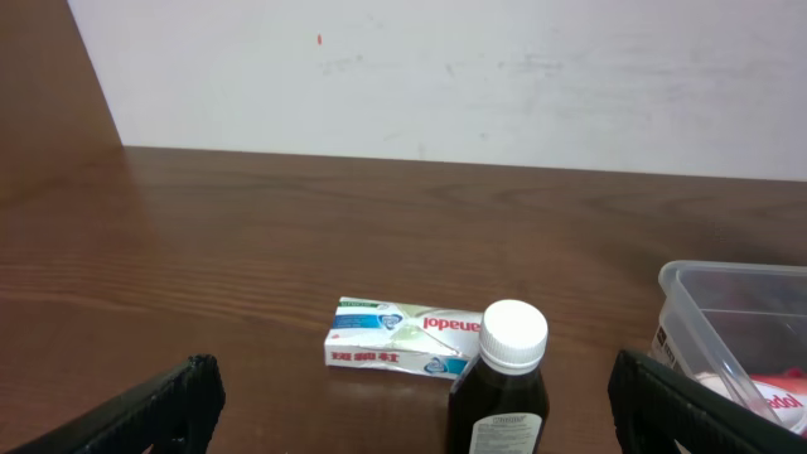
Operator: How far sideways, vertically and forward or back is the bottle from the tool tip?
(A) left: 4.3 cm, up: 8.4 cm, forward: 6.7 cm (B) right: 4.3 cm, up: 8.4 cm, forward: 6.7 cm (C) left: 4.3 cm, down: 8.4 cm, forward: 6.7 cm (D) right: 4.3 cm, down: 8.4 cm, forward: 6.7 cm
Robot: (D) right: 4.3 cm, down: 8.4 cm, forward: 6.7 cm
